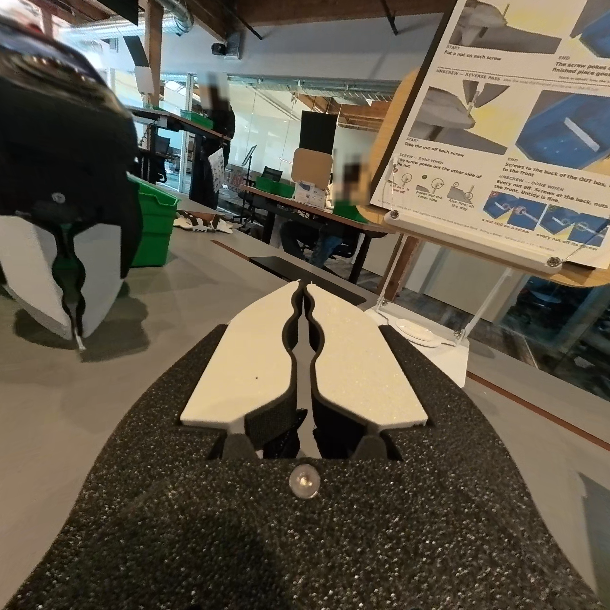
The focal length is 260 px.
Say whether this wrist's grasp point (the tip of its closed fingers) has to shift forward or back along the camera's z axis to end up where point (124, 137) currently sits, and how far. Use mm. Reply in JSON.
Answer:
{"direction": "back", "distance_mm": 39}

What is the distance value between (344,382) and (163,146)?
16.585 ft

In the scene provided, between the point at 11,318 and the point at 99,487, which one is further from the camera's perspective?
the point at 11,318

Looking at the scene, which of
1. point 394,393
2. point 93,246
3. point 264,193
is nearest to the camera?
point 394,393

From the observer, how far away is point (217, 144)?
3.105 m

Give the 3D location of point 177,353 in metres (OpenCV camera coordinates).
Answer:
(-0.116, 0.044, 0.233)

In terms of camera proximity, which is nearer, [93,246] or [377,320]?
[93,246]

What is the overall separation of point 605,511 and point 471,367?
184 mm

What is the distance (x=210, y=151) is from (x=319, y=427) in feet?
12.318

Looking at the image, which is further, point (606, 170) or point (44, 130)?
point (606, 170)

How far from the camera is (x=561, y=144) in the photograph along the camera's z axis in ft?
1.014

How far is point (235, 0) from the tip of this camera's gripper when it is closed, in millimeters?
6520

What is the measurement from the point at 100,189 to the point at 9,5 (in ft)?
27.880

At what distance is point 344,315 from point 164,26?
22.284ft

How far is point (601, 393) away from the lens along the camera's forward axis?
2.039m

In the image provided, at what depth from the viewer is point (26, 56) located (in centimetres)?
8.5

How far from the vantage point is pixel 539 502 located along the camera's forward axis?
7.70 inches

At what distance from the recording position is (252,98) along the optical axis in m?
4.817

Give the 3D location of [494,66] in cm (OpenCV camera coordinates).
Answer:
(24.8, -31.2, 33.4)

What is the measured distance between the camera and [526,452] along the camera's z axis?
0.792ft

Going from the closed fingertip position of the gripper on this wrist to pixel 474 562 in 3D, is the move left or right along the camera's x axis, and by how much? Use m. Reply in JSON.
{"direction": "right", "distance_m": 0.026}

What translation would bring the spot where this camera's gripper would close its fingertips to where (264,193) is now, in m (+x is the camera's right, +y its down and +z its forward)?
(-0.328, -0.886, 1.910)

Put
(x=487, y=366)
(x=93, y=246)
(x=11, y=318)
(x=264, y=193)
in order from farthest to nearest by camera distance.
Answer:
1. (x=264, y=193)
2. (x=487, y=366)
3. (x=11, y=318)
4. (x=93, y=246)

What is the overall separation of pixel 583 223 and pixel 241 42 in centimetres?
638.5

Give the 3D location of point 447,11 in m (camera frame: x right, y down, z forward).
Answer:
(0.195, -0.401, 0.350)

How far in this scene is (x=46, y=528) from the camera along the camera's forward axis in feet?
0.369

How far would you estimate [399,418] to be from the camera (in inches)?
2.50
